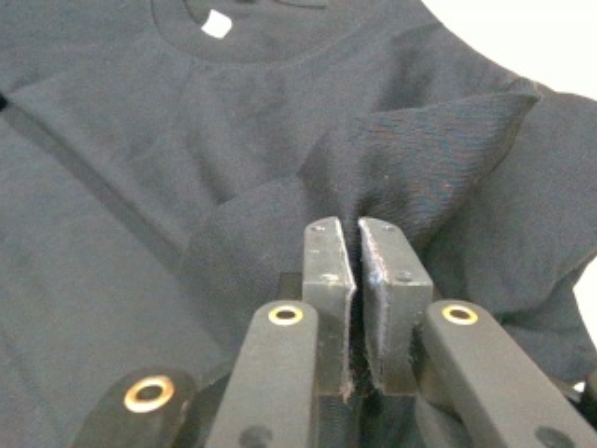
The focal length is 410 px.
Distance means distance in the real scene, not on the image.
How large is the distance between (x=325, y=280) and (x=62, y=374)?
165mm

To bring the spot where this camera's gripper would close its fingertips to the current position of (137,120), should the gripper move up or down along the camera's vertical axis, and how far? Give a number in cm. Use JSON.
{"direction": "up", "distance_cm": 6.3}

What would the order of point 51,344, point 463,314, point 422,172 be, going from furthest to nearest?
point 51,344
point 422,172
point 463,314

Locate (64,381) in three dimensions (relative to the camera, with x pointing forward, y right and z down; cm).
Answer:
(18.3, -10.4, 7.0)

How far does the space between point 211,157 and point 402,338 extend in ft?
0.495

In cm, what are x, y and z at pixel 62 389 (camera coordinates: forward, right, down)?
(18.2, -10.4, 7.3)

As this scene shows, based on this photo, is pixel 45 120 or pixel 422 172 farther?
pixel 45 120

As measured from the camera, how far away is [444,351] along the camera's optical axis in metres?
0.060

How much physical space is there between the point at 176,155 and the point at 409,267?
160 millimetres

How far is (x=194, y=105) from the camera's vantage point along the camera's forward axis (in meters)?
0.221

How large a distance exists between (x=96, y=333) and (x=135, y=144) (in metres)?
0.097

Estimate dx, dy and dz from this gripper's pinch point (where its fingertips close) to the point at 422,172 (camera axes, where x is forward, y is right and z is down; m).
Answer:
(0.009, 0.025, -0.022)

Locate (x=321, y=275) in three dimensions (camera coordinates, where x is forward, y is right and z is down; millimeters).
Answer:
(78, 5, 10)

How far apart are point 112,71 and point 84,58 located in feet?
0.079

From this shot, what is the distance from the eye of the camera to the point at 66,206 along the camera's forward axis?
0.226 meters

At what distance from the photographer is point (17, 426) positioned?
0.178m

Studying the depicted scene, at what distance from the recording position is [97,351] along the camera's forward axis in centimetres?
18.6

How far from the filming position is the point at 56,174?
238 mm

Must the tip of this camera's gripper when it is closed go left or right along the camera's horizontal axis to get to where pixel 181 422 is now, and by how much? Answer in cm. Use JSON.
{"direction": "left", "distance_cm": 2.8}

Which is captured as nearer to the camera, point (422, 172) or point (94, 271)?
point (422, 172)

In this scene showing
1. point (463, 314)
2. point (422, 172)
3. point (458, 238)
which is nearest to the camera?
point (463, 314)

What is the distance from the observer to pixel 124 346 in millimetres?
186

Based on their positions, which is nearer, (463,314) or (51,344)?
(463,314)

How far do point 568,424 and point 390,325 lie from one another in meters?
0.032

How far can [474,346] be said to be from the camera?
60 mm

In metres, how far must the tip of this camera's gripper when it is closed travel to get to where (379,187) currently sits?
0.024

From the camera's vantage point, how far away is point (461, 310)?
7.0 centimetres
